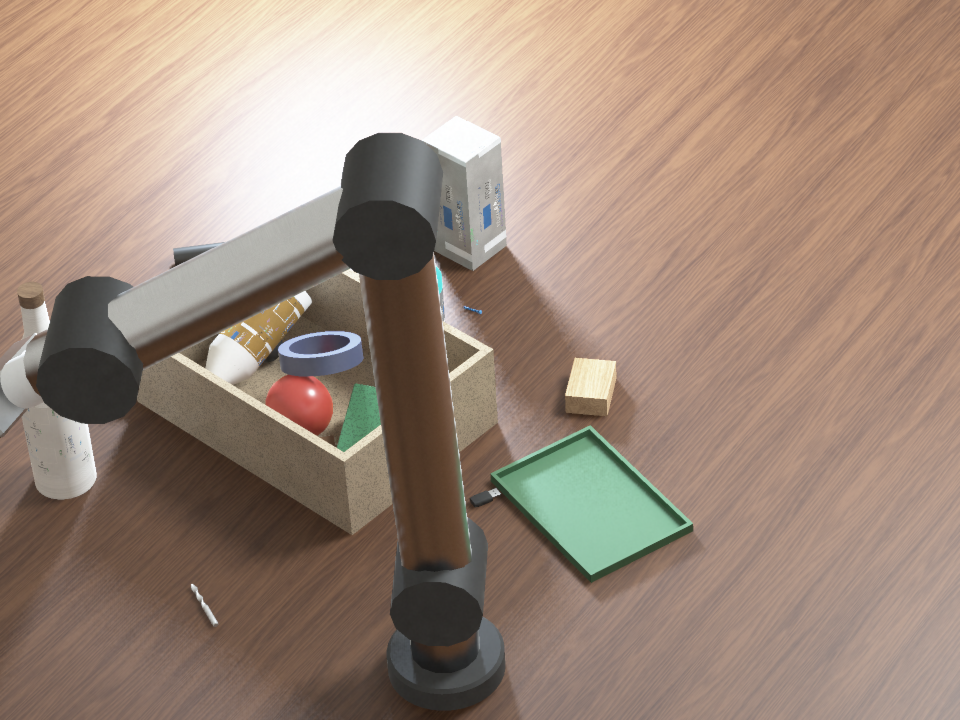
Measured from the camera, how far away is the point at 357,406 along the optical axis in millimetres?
3745

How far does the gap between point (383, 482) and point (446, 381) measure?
502 millimetres

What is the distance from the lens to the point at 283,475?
12.165ft

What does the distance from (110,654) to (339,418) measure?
464mm

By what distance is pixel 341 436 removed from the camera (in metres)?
3.72

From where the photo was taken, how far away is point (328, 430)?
3807 millimetres

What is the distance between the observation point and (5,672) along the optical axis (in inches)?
138.77

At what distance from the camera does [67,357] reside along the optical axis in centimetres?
300.8

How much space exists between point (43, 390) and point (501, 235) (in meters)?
1.13

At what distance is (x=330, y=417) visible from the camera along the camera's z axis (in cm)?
373.8

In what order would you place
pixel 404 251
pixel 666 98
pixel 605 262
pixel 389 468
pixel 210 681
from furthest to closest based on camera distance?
1. pixel 666 98
2. pixel 605 262
3. pixel 210 681
4. pixel 389 468
5. pixel 404 251

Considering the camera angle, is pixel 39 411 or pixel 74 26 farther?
pixel 74 26

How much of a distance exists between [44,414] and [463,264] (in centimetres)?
66.0

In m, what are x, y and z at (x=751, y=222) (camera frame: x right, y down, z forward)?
(0.362, -0.183, 4.082)

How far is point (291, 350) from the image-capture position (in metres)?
3.77

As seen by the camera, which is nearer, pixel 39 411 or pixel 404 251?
pixel 404 251

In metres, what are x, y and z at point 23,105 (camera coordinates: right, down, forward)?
(-0.651, -0.363, 4.367)

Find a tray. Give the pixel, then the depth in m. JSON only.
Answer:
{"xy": [591, 503], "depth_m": 3.684}
